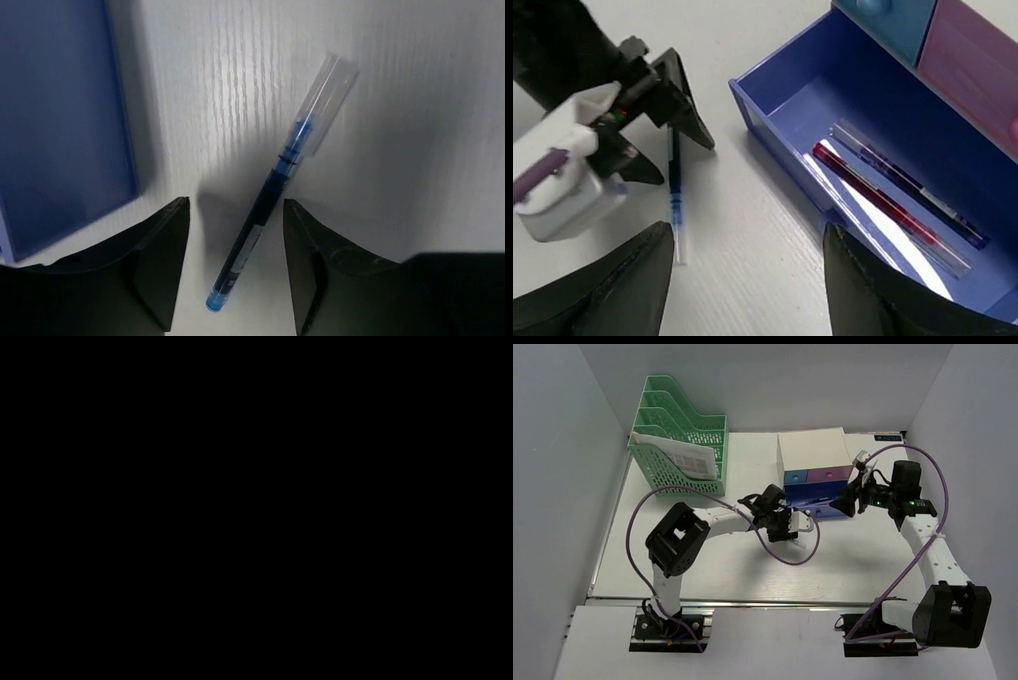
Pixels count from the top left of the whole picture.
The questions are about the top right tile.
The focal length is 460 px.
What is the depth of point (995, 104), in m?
0.245
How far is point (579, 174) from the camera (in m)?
0.191
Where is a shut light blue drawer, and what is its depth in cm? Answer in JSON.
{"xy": [882, 2], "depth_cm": 26.1}
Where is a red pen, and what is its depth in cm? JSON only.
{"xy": [877, 194], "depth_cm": 34.6}
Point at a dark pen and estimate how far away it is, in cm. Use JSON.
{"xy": [914, 188], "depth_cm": 34.3}
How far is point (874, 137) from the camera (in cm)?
36.2
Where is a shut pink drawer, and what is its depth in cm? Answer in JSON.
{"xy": [1014, 119], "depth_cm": 23.9}
